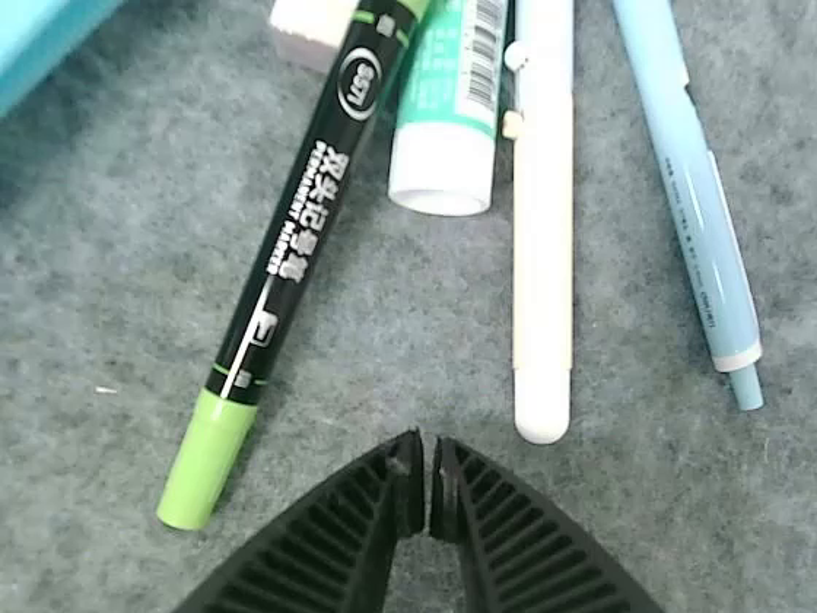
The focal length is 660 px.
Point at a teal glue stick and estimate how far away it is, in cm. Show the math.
Location: (445, 102)
Opposite edges: (398, 101), (498, 110)
Span in pixels = sqrt((498 - 398)**2 + (110 - 101)**2) = 100 px
Actual span ~ 1.9 cm
Distance from the camera = focal length * actual span / span in pixels = 660 * 1.9 / 100 = 12.5 cm
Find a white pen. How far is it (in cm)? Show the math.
Location: (543, 221)
Opposite edges: (514, 221), (572, 221)
Span in pixels = 572 - 514 = 58 px
Actual span ~ 1.2 cm
Distance from the camera = focal length * actual span / span in pixels = 660 * 1.2 / 58 = 13.7 cm
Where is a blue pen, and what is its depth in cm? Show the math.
Location: (695, 205)
Opposite edges: (670, 208), (723, 193)
Span in pixels = sqrt((723 - 670)**2 + (208 - 193)**2) = 55 px
Actual span ~ 1.1 cm
Distance from the camera = focal length * actual span / span in pixels = 660 * 1.1 / 55 = 13.2 cm
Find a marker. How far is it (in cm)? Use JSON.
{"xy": [291, 279], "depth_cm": 11.5}
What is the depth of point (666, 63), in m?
0.14
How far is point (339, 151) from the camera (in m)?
0.12
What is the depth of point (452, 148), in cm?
11.9
